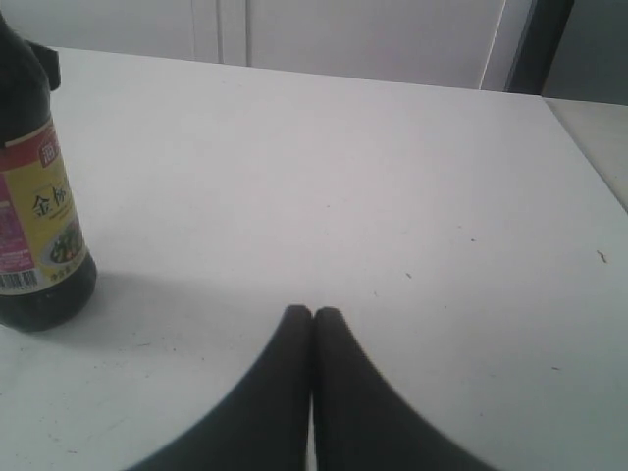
how much further back is the point at (108,15) compared to the point at (262,116)
In inches, please. Answer in a sentence.

Along the depth axis, the point at (108,15) lies beyond the point at (262,116) by 15.0 inches.

Guess how far the point at (350,185) is from the lens. In inches, please. Answer in a sentence.

The distance from the camera to the point at (350,185) comes out to 18.6 inches.

Of the two, the point at (493,152) and the point at (567,350), which is closest to the camera? Answer in a sentence.

Looking at the point at (493,152) and the point at (567,350), the camera sits closer to the point at (567,350).

The point at (74,261) is how far from the camera, in inches? Answer in a sentence.

From where the picture was taken, the point at (74,261) is about 11.9 inches away.

